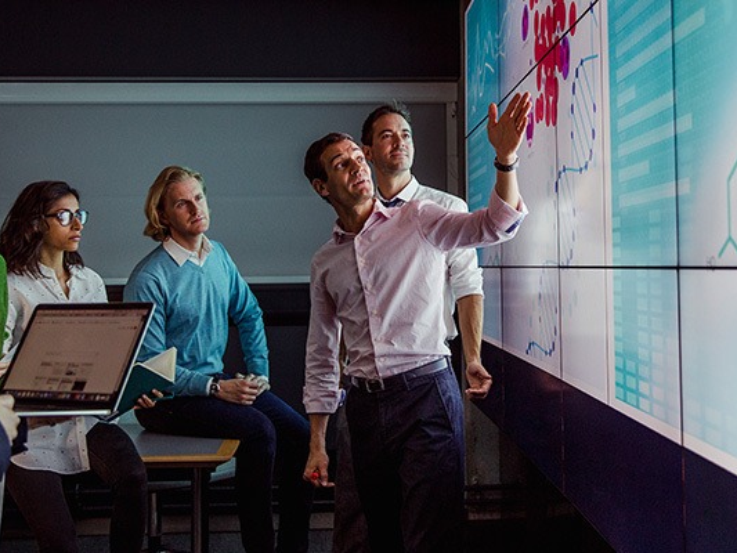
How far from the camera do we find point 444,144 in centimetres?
439

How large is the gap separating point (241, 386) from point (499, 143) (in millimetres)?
1676

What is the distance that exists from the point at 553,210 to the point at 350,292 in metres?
0.75

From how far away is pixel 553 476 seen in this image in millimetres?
2417

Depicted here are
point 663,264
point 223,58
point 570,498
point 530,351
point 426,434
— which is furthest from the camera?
point 223,58

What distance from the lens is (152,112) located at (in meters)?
4.30

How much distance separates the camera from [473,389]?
2.23 metres

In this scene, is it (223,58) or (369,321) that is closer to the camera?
(369,321)

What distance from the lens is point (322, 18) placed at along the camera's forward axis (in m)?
4.30

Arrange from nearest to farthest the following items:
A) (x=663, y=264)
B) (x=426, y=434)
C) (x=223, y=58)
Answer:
(x=663, y=264)
(x=426, y=434)
(x=223, y=58)

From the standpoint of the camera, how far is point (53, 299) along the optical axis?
2.77m

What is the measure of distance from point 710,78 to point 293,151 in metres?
3.21

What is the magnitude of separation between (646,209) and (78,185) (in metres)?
3.50

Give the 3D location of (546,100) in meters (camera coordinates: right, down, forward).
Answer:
(0.58, -0.58, 2.41)

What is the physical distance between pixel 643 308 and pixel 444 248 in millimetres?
554

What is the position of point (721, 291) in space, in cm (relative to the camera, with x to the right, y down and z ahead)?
(64, 3, 134)

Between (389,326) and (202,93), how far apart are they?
9.12 feet

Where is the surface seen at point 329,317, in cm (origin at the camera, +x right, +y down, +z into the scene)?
(-12, 12, 222)

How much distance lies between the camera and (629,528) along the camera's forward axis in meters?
1.81

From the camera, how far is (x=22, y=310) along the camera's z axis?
268cm

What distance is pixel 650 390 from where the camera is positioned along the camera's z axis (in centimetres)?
165

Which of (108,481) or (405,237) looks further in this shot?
(108,481)

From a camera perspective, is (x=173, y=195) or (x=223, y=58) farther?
(x=223, y=58)
